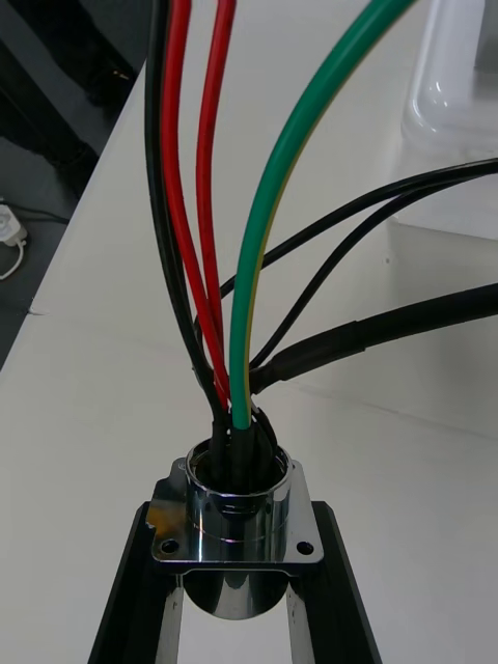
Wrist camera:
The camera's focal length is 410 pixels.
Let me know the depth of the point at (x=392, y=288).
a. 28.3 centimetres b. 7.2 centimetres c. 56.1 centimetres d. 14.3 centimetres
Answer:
a
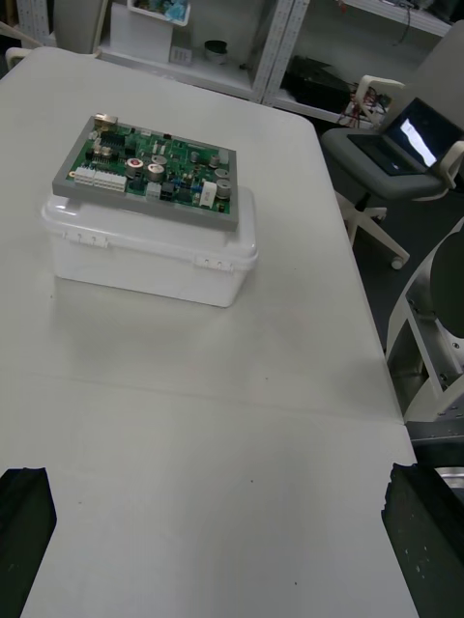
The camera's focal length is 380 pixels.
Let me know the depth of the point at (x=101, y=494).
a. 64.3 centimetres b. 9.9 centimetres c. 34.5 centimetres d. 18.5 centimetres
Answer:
c
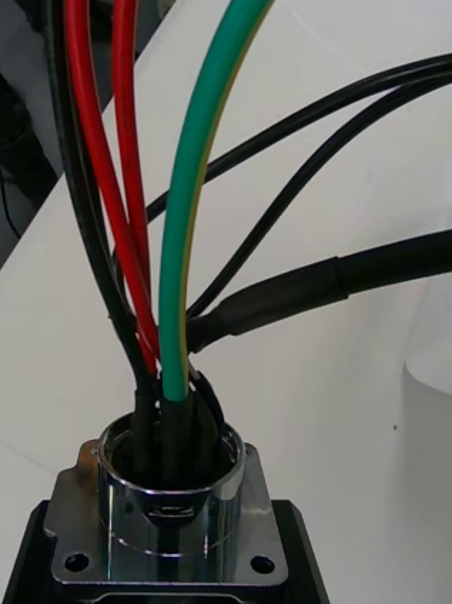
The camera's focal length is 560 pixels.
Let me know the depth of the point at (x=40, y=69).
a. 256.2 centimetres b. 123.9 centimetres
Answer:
b
